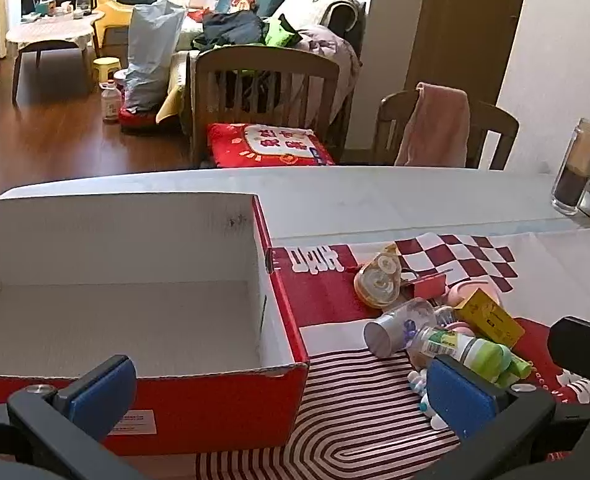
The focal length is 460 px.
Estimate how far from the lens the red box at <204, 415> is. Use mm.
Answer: 282
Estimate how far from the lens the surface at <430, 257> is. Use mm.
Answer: 563
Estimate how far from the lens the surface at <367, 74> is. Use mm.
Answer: 2203
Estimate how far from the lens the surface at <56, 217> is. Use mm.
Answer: 396
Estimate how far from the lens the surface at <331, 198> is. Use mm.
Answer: 662
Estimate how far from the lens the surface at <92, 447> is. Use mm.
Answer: 71
